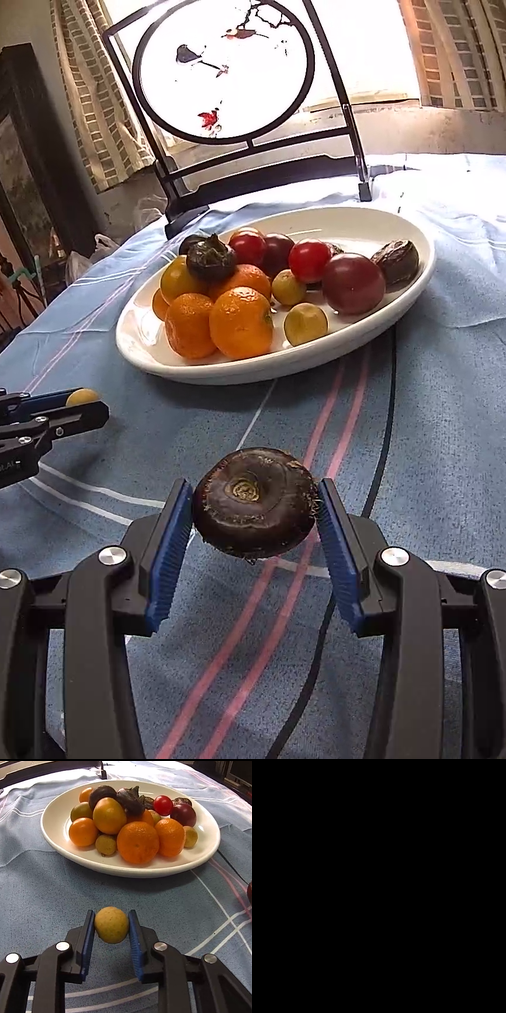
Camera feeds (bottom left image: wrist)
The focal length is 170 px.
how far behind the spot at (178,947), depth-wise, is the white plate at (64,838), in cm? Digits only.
6.3
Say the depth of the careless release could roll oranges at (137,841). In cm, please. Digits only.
15.6
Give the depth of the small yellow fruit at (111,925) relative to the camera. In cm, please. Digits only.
10.7
